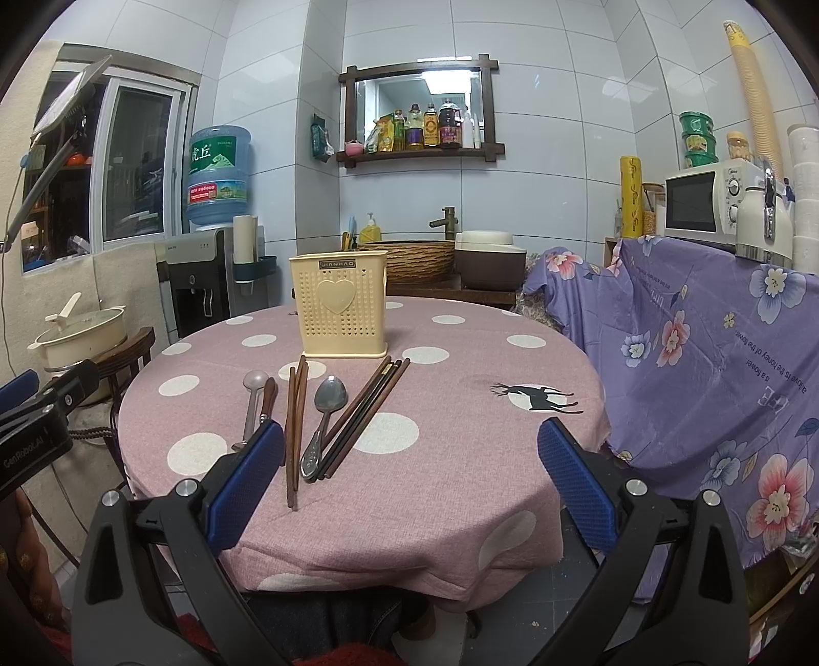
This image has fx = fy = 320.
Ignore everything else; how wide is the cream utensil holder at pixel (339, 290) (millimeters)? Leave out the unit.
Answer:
133
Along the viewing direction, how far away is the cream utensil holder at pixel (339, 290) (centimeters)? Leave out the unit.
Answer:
43.9
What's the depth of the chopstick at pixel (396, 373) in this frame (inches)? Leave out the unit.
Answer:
16.1
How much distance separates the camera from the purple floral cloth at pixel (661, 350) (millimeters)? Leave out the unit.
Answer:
680
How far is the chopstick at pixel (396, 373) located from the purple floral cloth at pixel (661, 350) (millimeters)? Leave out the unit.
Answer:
776
